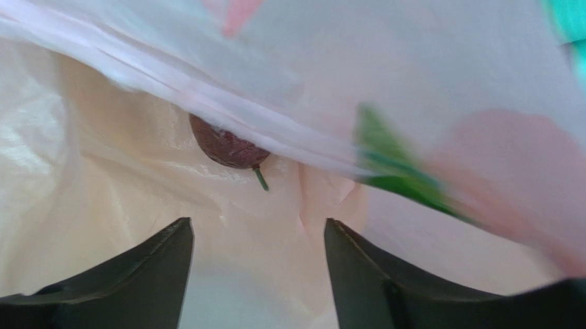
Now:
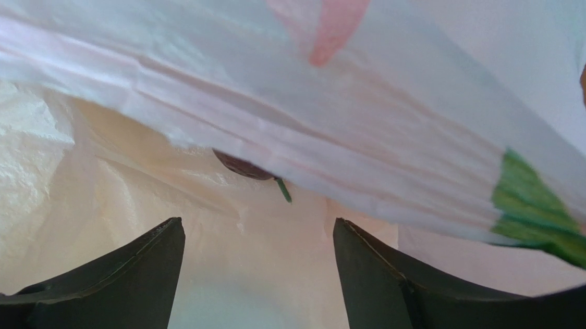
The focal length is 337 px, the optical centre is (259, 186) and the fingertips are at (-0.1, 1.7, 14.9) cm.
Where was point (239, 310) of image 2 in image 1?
[226, 293]
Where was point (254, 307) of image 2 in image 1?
[240, 291]
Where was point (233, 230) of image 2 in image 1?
[216, 222]
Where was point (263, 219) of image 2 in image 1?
[243, 211]
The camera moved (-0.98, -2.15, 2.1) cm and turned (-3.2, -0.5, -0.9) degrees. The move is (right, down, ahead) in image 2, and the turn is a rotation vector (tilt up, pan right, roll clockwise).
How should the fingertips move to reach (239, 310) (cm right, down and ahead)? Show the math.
Match in image 1: (226, 293)
Lens distortion: small
Without the rotation = (226, 293) rotated by (3.2, 0.5, 0.9) degrees = (228, 272)
Disparity in y = 272 - 310 = -38 px
Pixels from centre = 272 - 186 = 86 px
Depth = (focal length · move down - pixels from centre · move ahead) / disparity = (337 · (-2.15) - 86 · 2.1) / (-38) = (-724.55 - 180.6) / (-38) = -905.15 / (-38) = 23.8 cm
Right of the camera = (x - centre x) · depth / focal length = (239 - 259) · 23.8 / 337 = -1.4 cm
Down from the camera = (y - centre y) · depth / focal length = (310 - 186) · 23.8 / 337 = 8.8 cm
Offset = (right, down, depth) - fingertips = (-1.4, 8.8, 23.8) - (-0.1, 1.7, 14.9) = (-1.3, 7.1, 8.9) cm
Would the fingertips close on that exact spot? no
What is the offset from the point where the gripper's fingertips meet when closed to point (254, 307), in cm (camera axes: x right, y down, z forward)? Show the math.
Match in image 1: (240, 291)
Lens distortion: small
Without the rotation = (240, 291) rotated by (3.2, 0.5, 0.9) degrees = (242, 270)
Disparity in y = 270 - 307 = -37 px
Pixels from centre = 270 - 186 = 84 px
Depth = (focal length · move down - pixels from centre · move ahead) / disparity = (337 · (-2.15) - 84 · 2.1) / (-37) = (-724.55 - 176.4) / (-37) = -900.95 / (-37) = 24.4 cm
Right of the camera = (x - centre x) · depth / focal length = (254 - 259) · 24.4 / 337 = -0.4 cm
Down from the camera = (y - centre y) · depth / focal length = (307 - 186) · 24.4 / 337 = 8.8 cm
Offset = (right, down, depth) - fingertips = (-0.4, 8.8, 24.4) - (-0.1, 1.7, 14.9) = (-0.3, 7.1, 9.5) cm
Would the fingertips close on that exact spot? no
